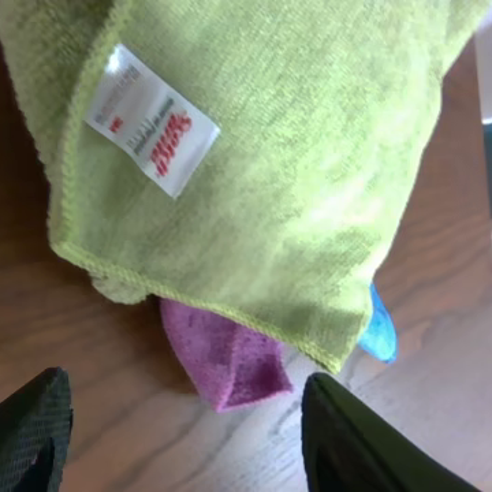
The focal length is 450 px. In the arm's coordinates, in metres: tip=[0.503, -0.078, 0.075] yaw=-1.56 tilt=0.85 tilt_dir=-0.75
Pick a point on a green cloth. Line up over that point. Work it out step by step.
Green cloth: at (312, 74)
Spot straight below the gripper: (42, 366)
Offset right in the picture ≈ 0.039 m
Offset up in the picture ≈ 0.087 m
Picture right, in the arm's axes = (cos(yaw), sin(yaw)) = (cos(-1.56), sin(-1.56)) = (0.011, -1.000)
Picture up, in the arm's axes = (-sin(yaw), cos(yaw)) = (1.000, 0.011)
Move = offset right * picture right + offset up * picture up = 0.039 * (0.011, -1.000) + 0.087 * (1.000, 0.011) = (0.087, -0.038) m
New position = tip + move = (0.503, -0.078) + (0.087, -0.038) = (0.590, -0.116) m
Distance to move = sqrt(0.087^2 + (-0.038)^2) = 0.095 m
Lined up before the move (within 0.02 m)? 0.095 >= 0.02, so no
